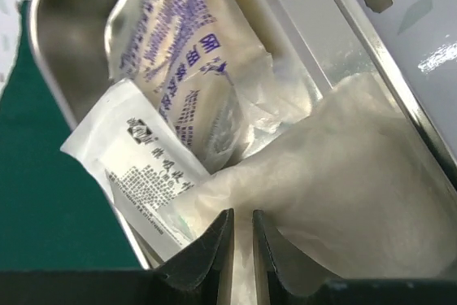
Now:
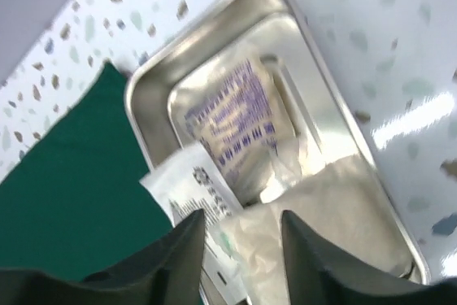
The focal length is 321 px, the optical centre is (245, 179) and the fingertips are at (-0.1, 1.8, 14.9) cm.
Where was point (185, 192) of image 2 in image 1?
[123, 157]
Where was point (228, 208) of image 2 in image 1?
[185, 177]
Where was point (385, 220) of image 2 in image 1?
[431, 186]
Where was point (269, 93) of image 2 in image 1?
out of view
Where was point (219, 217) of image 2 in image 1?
[175, 191]
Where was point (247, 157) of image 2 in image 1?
[198, 99]
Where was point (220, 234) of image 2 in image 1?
[177, 217]
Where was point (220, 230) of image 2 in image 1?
[175, 211]
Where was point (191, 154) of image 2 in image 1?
[121, 100]
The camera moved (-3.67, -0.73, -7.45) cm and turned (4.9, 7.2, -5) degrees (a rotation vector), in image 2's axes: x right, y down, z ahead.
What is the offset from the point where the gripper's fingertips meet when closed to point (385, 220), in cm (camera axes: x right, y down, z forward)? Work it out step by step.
Match in image 1: (431, 186)
Lens distortion: small
Without the rotation = (431, 186) rotated by (-4.9, -7.2, 5) degrees = (379, 226)
Shift in x = 379 − 385 = -6 px, too small to triangulate
Estimated depth ≈ 21.6 cm
Right of the camera = (x − centre x) × depth ÷ focal length = (385 − 245) × 21.6 ÷ 321 = 9.4 cm
Down from the camera = (y − centre y) × depth ÷ focal length = (220 − 179) × 21.6 ÷ 321 = 2.8 cm
Offset = (right, down, depth) − fingertips = (9.4, 2.8, 21.6) − (-0.1, 1.8, 14.9) = (9.5, 1.0, 6.7) cm
Would the fingertips close on that exact spot? no
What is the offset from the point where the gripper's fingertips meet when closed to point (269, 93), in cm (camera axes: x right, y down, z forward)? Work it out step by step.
Match in image 1: out of view, so can't triangulate
Estimated depth ≈ 22.7 cm
Right of the camera = (x − centre x) × depth ÷ focal length = (269 − 245) × 22.7 ÷ 321 = 1.7 cm
Down from the camera = (y − centre y) × depth ÷ focal length = (93 − 179) × 22.7 ÷ 321 = -6.1 cm
Offset = (right, down, depth) − fingertips = (1.7, -6.1, 22.7) − (-0.1, 1.8, 14.9) = (1.8, -7.9, 7.8) cm
Would the fingertips close on that exact spot? no
